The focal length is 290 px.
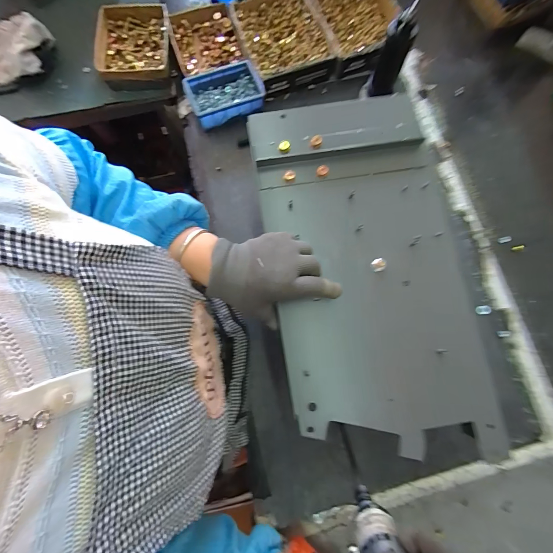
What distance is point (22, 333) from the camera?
0.160 metres

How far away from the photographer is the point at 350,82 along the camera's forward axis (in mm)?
648

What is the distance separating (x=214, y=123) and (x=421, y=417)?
60.9cm

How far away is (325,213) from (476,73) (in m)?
0.600

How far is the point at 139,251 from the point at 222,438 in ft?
0.662

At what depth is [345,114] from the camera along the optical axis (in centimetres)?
42.5

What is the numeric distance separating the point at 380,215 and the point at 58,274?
36.7 centimetres

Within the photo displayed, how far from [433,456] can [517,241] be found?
1.452ft

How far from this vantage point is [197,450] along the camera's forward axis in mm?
249

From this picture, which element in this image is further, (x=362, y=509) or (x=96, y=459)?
(x=362, y=509)

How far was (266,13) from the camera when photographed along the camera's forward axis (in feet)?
2.068

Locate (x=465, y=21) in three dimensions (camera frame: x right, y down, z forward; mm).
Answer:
(450, -607, 690)

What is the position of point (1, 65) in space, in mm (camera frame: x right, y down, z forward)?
(-585, -448, 617)

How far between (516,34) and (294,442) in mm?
1035

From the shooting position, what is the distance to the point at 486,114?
0.650 metres

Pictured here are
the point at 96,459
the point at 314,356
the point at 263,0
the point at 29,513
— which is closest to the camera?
the point at 29,513

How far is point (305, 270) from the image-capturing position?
1.091 ft

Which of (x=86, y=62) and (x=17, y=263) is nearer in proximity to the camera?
(x=17, y=263)

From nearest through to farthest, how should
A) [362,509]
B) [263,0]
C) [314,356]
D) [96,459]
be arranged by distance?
[96,459], [362,509], [314,356], [263,0]

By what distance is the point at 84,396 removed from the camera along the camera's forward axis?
0.184 m

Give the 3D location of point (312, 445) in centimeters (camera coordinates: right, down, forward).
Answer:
(6.2, 28.9, 49.6)

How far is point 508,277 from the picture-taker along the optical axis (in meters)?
0.576

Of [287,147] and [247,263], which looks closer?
[247,263]
